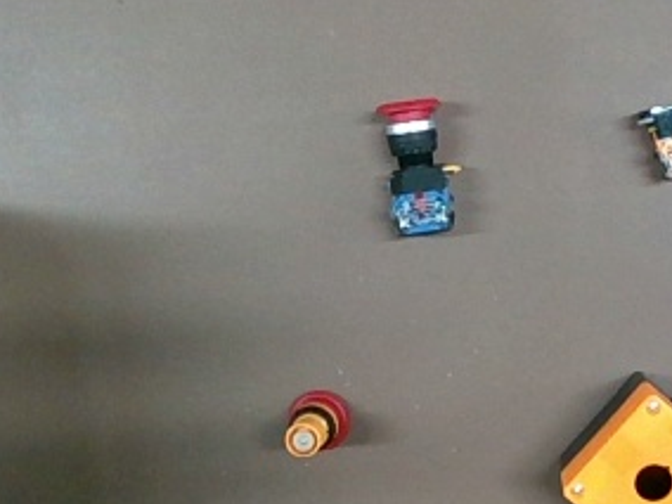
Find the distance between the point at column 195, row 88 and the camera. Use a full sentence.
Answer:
The point at column 195, row 88 appears at a camera distance of 58.3 cm.
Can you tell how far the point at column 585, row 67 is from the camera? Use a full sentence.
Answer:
In camera coordinates, the point at column 585, row 67 has a depth of 53.4 cm.
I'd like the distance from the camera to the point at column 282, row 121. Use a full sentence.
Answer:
The point at column 282, row 121 lies at roughly 57.4 cm from the camera.
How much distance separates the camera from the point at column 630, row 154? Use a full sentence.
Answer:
The camera sees the point at column 630, row 154 at a depth of 53.3 cm.
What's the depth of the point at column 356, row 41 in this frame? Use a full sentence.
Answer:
The camera sees the point at column 356, row 41 at a depth of 56.1 cm.
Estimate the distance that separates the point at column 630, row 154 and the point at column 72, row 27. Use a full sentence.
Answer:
Between the point at column 630, row 154 and the point at column 72, row 27, the distance is 34.7 cm.
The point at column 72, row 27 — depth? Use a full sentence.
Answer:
The estimated depth of the point at column 72, row 27 from the camera is 59.5 cm.
